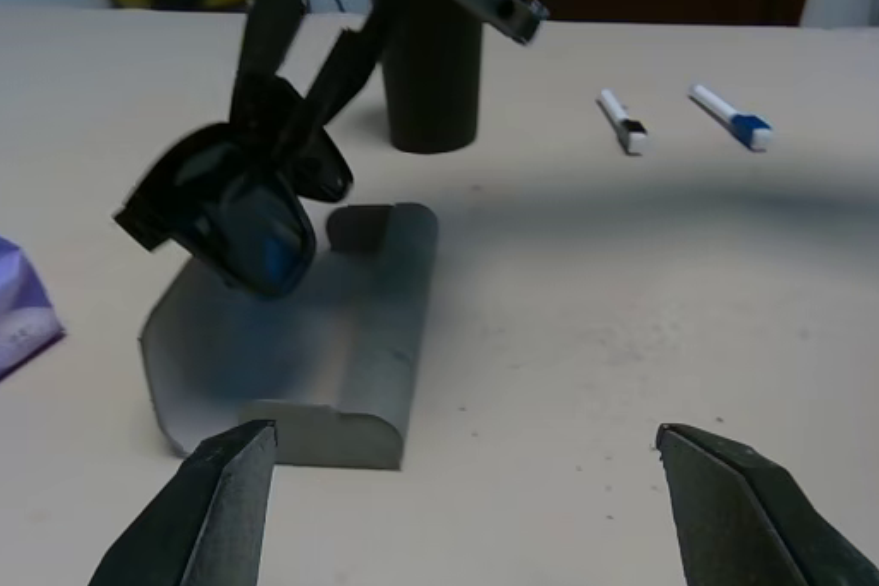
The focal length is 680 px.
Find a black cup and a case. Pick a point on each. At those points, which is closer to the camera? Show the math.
Black cup: pixel (427, 81), depth ~ 40.6 cm
Case: pixel (292, 364), depth ~ 27.0 cm
Depths: 27.0 < 40.6
Answer: case
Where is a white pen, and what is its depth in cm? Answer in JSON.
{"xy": [621, 119], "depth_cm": 44.1}
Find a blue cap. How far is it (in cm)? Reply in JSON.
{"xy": [753, 132], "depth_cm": 40.4}
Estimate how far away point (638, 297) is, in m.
0.294
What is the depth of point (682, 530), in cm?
11.1
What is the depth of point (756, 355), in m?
0.258
